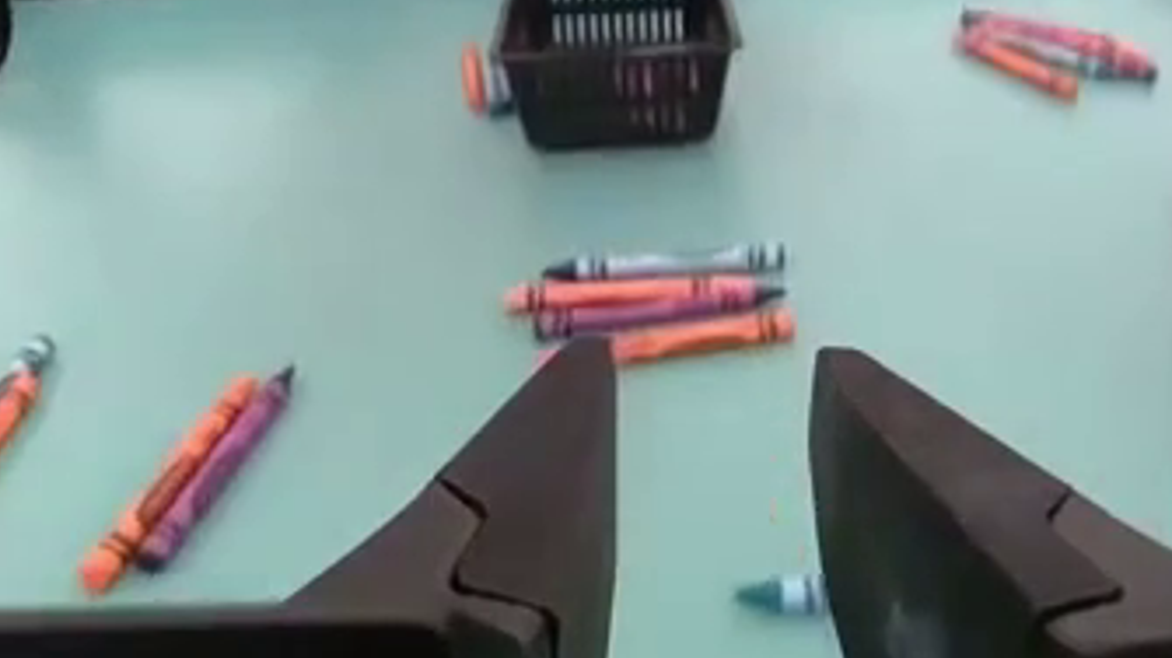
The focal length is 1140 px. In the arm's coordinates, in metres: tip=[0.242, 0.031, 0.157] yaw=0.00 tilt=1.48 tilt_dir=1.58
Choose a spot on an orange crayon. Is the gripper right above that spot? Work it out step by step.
Orange crayon: at (106, 558)
Where the gripper would land: below the picture
Error right in the picture ≈ -0.166 m
Error up in the picture ≈ 0.147 m
Picture right, in the arm's axes = (cos(yaw), sin(yaw)) = (cos(0.00), sin(0.00)) = (1.000, 0.000)
Picture up, in the arm's axes = (-sin(yaw), cos(yaw)) = (0.000, 1.000)
Move = error right × picture right + error up × picture up = -0.166 × (1.000, 0.000) + 0.147 × (0.000, 1.000) = (-0.166, 0.147) m
New position = tip + move = (0.242, 0.031) + (-0.166, 0.147) = (0.076, 0.178) m
Distance to move = √((-0.166)² + 0.147²) = 0.222 m
Lined up (within 0.02 m)? 0.222 ≥ 0.02, so no
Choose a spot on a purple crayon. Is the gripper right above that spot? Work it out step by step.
Purple crayon: at (271, 400)
Where the gripper would land: below the picture
Error right in the picture ≈ -0.138 m
Error up in the picture ≈ 0.213 m
Picture right, in the arm's axes = (cos(yaw), sin(yaw)) = (cos(0.00), sin(0.00)) = (1.000, 0.000)
Picture up, in the arm's axes = (-sin(yaw), cos(yaw)) = (0.000, 1.000)
Move = error right × picture right + error up × picture up = -0.138 × (1.000, 0.000) + 0.213 × (0.000, 1.000) = (-0.138, 0.213) m
New position = tip + move = (0.242, 0.031) + (-0.138, 0.213) = (0.104, 0.244) m
Distance to move = √((-0.138)² + 0.213²) = 0.254 m
Lined up (within 0.02 m)? 0.254 ≥ 0.02, so no
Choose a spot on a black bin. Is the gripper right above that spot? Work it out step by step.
Black bin: at (589, 96)
Where the gripper would land: below the picture
Error right in the picture ≈ -0.036 m
Error up in the picture ≈ 0.388 m
Picture right, in the arm's axes = (cos(yaw), sin(yaw)) = (cos(0.00), sin(0.00)) = (1.000, 0.000)
Picture up, in the arm's axes = (-sin(yaw), cos(yaw)) = (0.000, 1.000)
Move = error right × picture right + error up × picture up = -0.036 × (1.000, 0.000) + 0.388 × (0.000, 1.000) = (-0.036, 0.388) m
New position = tip + move = (0.242, 0.031) + (-0.036, 0.388) = (0.206, 0.419) m
Distance to move = √((-0.036)² + 0.388²) = 0.390 m
Lined up (within 0.02 m)? 0.390 ≥ 0.02, so no
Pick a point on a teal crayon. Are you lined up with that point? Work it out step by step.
Teal crayon: at (36, 351)
Where the gripper would land: below the picture
Error right in the picture ≈ -0.231 m
Error up in the picture ≈ 0.245 m
Picture right, in the arm's axes = (cos(yaw), sin(yaw)) = (cos(0.00), sin(0.00)) = (1.000, 0.000)
Picture up, in the arm's axes = (-sin(yaw), cos(yaw)) = (0.000, 1.000)
Move = error right × picture right + error up × picture up = -0.231 × (1.000, 0.000) + 0.245 × (0.000, 1.000) = (-0.231, 0.245) m
New position = tip + move = (0.242, 0.031) + (-0.231, 0.245) = (0.011, 0.276) m
Distance to move = √((-0.231)² + 0.245²) = 0.337 m
Lined up (within 0.02 m)? 0.337 ≥ 0.02, so no
